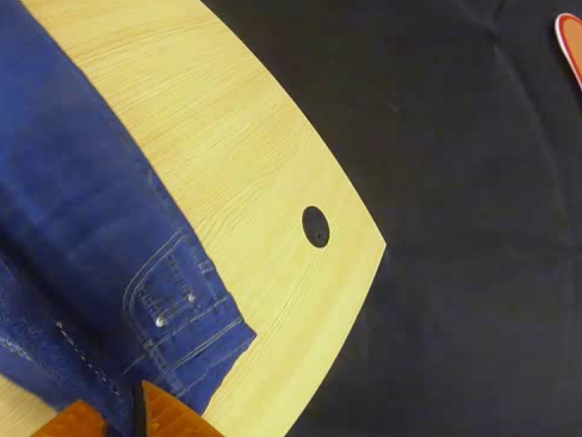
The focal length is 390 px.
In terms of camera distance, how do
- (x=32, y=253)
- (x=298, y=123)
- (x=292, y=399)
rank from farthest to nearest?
(x=298, y=123) → (x=292, y=399) → (x=32, y=253)

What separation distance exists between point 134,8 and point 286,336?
0.47 meters

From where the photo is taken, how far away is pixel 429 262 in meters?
0.59

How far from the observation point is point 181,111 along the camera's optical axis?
373 mm

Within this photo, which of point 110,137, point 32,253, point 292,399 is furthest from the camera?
point 292,399

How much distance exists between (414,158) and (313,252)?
20.0 centimetres

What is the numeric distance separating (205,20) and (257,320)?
45.0 cm

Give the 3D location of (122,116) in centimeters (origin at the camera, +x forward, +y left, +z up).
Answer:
(31.1, 14.7, 10.8)

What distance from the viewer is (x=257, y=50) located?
0.50 m

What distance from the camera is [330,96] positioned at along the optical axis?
0.50 m

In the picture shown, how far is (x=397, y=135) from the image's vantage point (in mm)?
488

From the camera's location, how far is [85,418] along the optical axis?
8.8 cm

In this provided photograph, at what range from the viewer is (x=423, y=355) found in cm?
61.5

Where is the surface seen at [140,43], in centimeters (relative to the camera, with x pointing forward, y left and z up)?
(36.3, 14.8, 22.5)

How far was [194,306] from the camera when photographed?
299mm

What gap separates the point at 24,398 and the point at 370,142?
50.5cm

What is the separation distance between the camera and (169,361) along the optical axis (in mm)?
265

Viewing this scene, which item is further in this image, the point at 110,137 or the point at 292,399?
the point at 292,399

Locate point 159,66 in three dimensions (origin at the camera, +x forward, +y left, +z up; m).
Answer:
(0.372, 0.130, 0.191)

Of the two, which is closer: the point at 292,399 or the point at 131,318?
the point at 131,318

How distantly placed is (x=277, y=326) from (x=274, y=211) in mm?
142

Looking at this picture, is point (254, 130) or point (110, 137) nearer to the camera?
point (110, 137)

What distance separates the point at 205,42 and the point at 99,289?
0.39 metres
